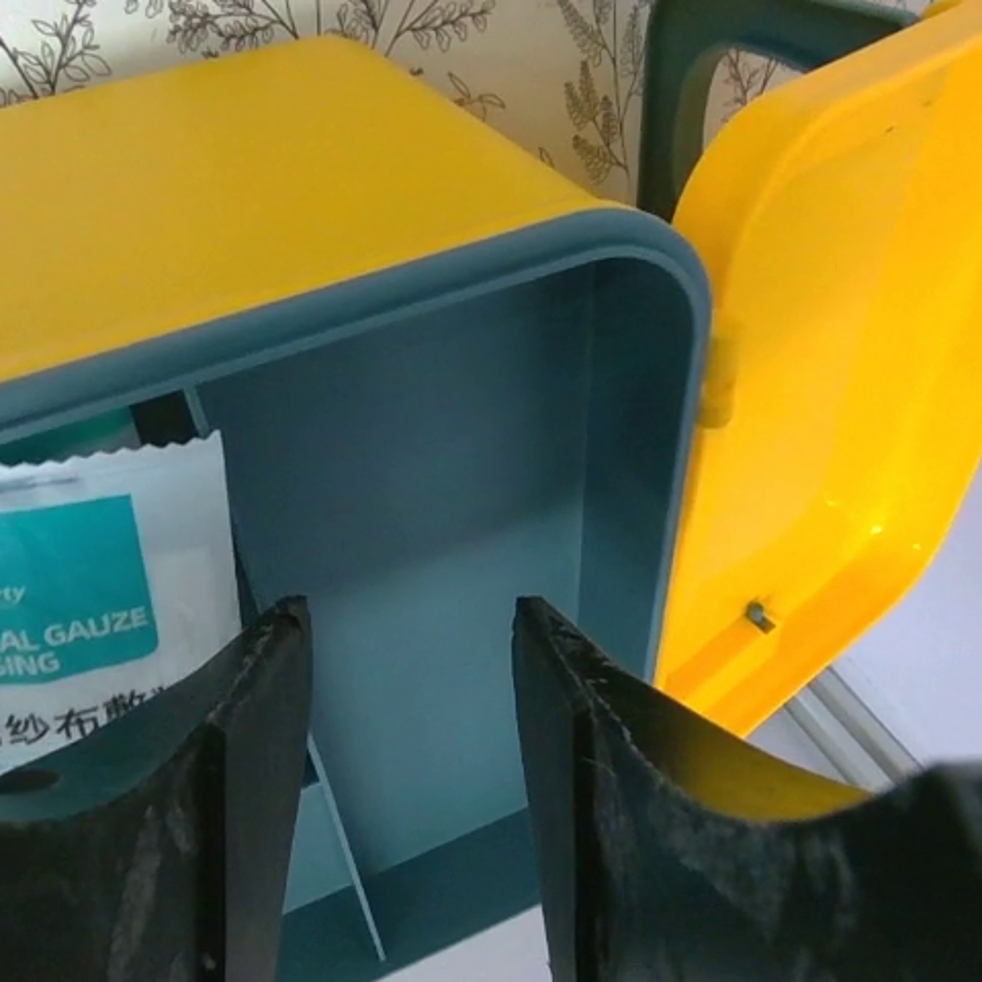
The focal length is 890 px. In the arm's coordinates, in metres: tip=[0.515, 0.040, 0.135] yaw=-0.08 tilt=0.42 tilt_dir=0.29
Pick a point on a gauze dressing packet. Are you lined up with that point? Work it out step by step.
Gauze dressing packet: at (11, 616)
Going straight down, the gripper lands at: (359, 515)
Gap right in the picture ≈ -0.059 m
Gap up in the picture ≈ 0.018 m (as if seen from straight overhead; perspective puts the point's pixel below the landing spot)
Picture right, in the arm's axes = (cos(yaw), sin(yaw)) = (cos(-0.08), sin(-0.08)) = (0.997, -0.080)
Picture up, in the arm's axes = (-sin(yaw), cos(yaw)) = (0.080, 0.997)
Move = gap right × picture right + gap up × picture up = -0.059 × (0.997, -0.080) + 0.018 × (0.080, 0.997) = (-0.057, 0.023) m
New position = tip + move = (0.515, 0.040) + (-0.057, 0.023) = (0.458, 0.063) m
Distance to move = √((-0.057)² + 0.023²) = 0.061 m
Lined up (within 0.02 m)? 0.061 ≥ 0.02, so no
